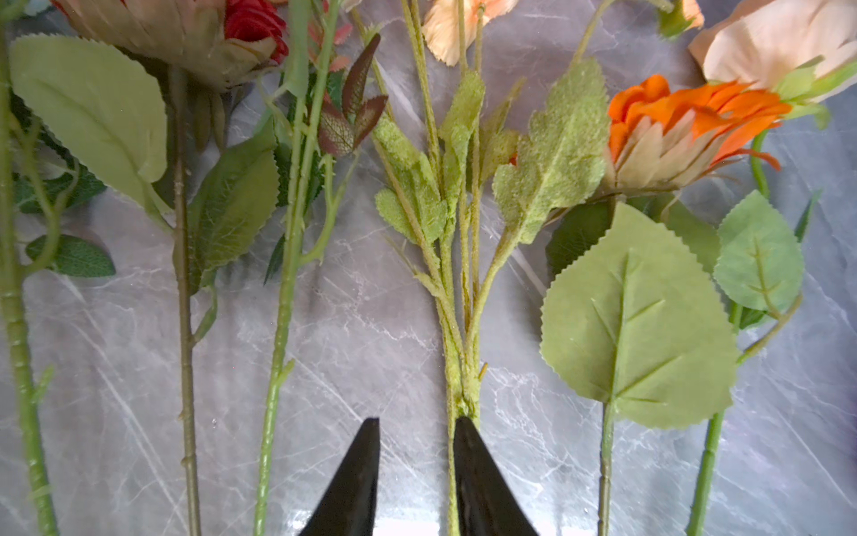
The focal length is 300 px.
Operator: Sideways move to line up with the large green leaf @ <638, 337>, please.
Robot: Probably 9.2cm to the right.
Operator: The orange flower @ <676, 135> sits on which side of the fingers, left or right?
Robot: It's right for the orange flower @ <676, 135>.
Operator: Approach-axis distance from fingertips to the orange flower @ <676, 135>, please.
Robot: 5.4cm forward.
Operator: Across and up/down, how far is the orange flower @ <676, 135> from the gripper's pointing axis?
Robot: Move the gripper 9.3cm to the right and 7.8cm up.
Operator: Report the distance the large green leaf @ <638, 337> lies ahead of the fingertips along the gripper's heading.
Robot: 3.7cm in the pointing direction.
